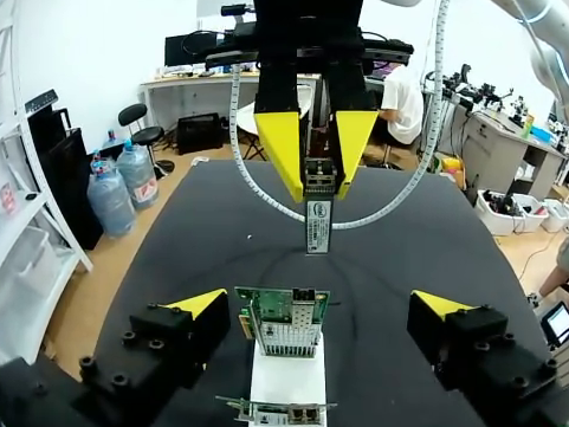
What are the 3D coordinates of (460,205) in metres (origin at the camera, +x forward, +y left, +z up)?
(0.476, -0.408, 0.016)

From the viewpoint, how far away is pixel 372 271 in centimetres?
35.2

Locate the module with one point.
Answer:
[318,204]

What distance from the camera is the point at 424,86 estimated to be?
76.65 inches

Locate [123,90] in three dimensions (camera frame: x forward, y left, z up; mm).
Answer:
(1789, 1577, 1117)

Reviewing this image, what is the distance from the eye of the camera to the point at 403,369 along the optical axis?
0.23 m

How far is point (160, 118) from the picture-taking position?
261.5 cm

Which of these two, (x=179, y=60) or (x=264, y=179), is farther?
(x=179, y=60)

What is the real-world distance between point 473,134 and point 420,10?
5.569 ft

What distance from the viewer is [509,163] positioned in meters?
1.30

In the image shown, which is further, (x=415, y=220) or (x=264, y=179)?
(x=264, y=179)

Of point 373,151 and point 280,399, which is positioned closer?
point 280,399

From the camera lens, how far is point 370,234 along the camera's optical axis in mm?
412

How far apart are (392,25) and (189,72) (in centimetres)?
224.8

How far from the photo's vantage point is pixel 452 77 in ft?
5.40

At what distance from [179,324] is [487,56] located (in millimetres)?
3510

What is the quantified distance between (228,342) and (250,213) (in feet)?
0.79

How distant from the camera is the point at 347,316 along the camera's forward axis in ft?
0.97
